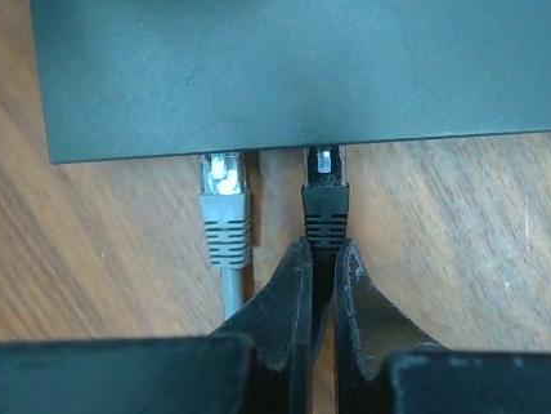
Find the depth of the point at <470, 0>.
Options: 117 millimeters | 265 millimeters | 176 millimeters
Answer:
117 millimeters
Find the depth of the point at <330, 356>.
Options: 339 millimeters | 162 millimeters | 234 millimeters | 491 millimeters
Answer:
162 millimeters
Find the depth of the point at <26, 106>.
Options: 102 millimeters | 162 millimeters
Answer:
162 millimeters
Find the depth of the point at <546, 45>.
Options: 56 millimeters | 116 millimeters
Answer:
116 millimeters
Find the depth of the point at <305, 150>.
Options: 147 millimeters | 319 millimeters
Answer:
147 millimeters
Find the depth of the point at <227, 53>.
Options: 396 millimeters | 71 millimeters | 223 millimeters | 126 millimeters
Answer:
126 millimeters
